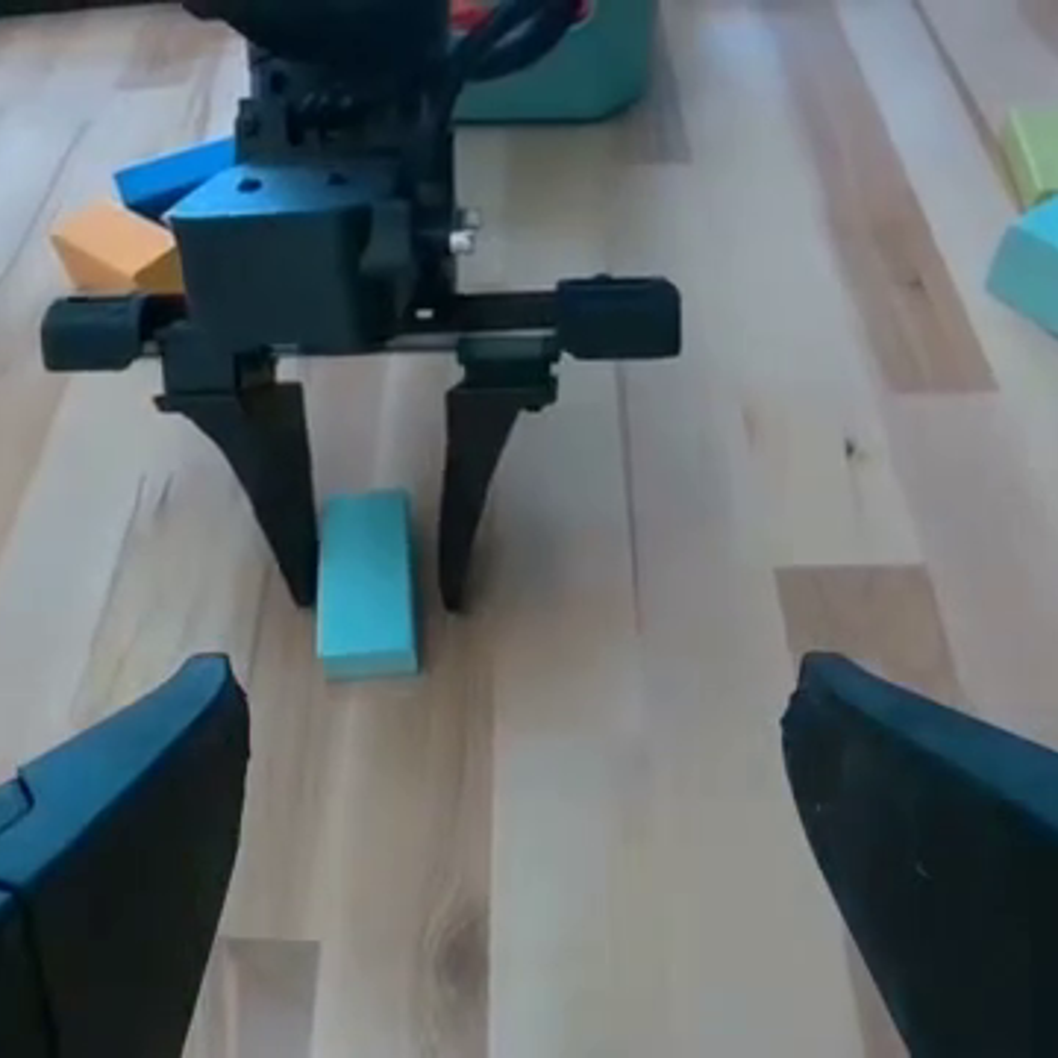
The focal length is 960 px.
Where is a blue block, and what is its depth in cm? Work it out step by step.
Position in the image: (365, 580)
Opposite edges: (318, 584), (418, 584)
Apparent size = 418 - 318 = 100 px
Physical size ~ 3.1 cm
Distance from the camera = focal length * physical size / apparent size = 960 * 3.1 / 100 = 29.8 cm
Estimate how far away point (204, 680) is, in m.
0.097
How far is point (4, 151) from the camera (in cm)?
51.2
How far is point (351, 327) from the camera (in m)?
0.226
